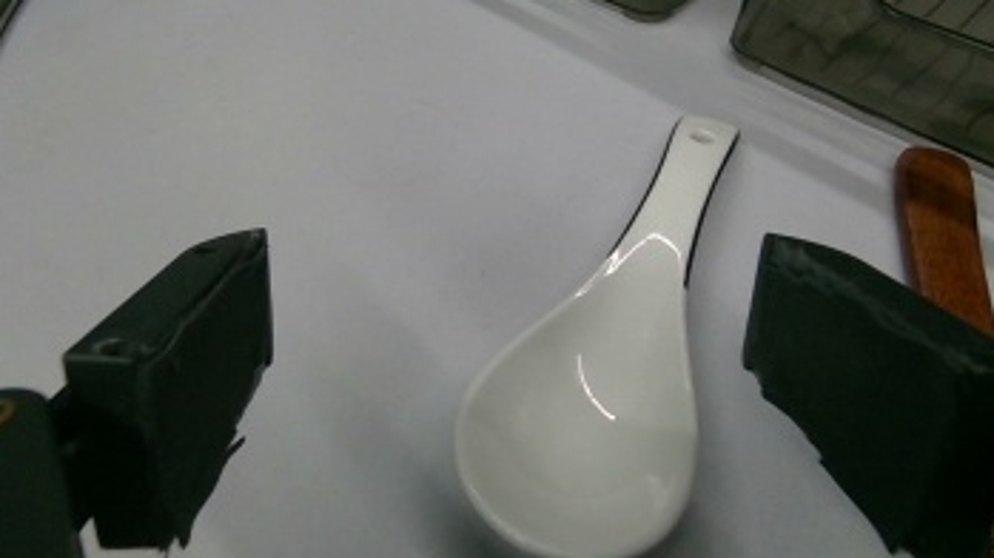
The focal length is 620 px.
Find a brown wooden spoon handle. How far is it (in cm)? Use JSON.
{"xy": [938, 229], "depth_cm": 14.7}
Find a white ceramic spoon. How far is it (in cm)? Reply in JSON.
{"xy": [599, 417], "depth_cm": 11.8}
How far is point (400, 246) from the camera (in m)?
0.164
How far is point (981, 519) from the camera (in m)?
0.062
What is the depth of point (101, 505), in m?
0.063
